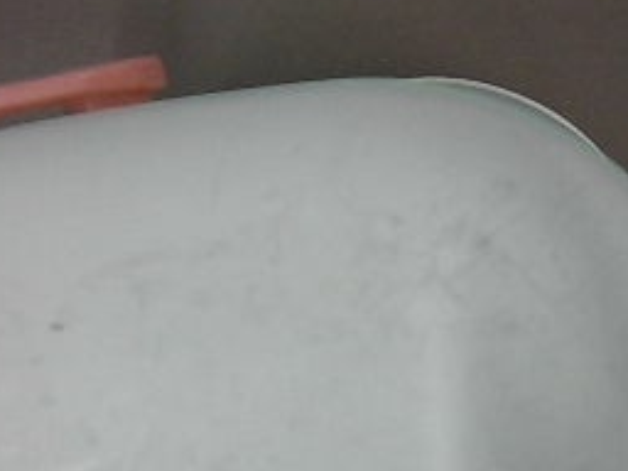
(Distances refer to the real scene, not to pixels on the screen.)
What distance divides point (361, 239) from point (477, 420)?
0.028 meters

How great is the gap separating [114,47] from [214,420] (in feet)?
0.675

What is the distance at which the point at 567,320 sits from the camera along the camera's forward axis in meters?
0.143

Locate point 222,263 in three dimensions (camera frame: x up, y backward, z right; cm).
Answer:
(-0.4, -14.9, -1.2)

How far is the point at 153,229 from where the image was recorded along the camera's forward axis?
0.499 ft

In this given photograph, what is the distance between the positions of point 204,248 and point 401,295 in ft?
0.086

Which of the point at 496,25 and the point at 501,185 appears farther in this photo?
the point at 496,25

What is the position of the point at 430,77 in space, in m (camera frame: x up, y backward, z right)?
(0.044, -0.319, 0.032)

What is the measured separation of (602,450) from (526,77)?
186 mm

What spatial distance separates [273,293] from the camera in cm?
14.7

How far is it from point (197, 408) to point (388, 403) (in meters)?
0.025

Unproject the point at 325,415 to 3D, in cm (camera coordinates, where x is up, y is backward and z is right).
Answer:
(-2.3, -14.7, 0.1)

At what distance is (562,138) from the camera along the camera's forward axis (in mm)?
158

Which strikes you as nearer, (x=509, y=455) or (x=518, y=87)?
(x=509, y=455)

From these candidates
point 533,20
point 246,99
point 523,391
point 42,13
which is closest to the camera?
point 523,391

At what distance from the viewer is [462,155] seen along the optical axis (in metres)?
0.148

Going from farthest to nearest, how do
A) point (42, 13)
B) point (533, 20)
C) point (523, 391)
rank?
point (42, 13) → point (533, 20) → point (523, 391)

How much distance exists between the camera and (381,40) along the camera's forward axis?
1.050 ft

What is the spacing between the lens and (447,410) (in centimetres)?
14.4

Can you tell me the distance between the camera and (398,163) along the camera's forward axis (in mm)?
147

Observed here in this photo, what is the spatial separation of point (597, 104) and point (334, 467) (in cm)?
19.2

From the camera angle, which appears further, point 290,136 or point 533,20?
point 533,20

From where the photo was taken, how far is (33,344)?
0.504ft
